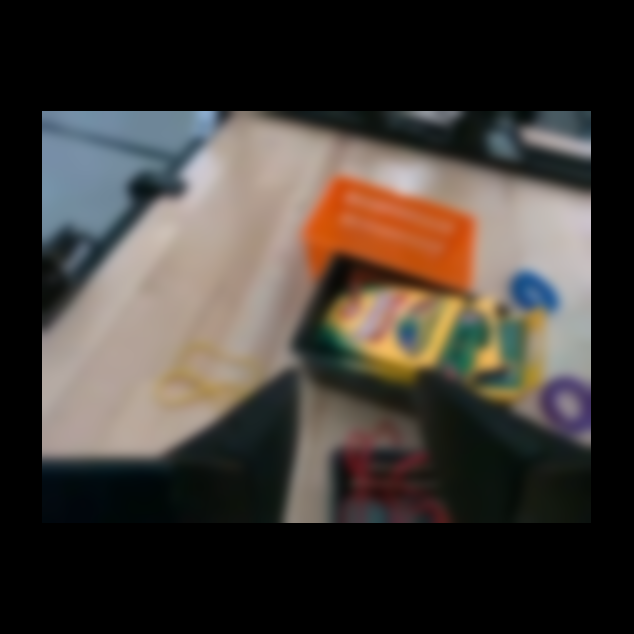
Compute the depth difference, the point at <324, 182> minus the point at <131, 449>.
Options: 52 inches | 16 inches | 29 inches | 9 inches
9 inches
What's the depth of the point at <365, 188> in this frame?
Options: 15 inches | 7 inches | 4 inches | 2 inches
15 inches
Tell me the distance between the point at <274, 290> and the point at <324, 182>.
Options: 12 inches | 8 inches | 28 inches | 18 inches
8 inches
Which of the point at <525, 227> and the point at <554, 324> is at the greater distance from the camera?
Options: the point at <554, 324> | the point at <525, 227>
the point at <525, 227>
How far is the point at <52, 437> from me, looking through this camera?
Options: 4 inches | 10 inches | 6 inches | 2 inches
10 inches
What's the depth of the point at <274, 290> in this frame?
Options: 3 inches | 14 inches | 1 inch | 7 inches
14 inches
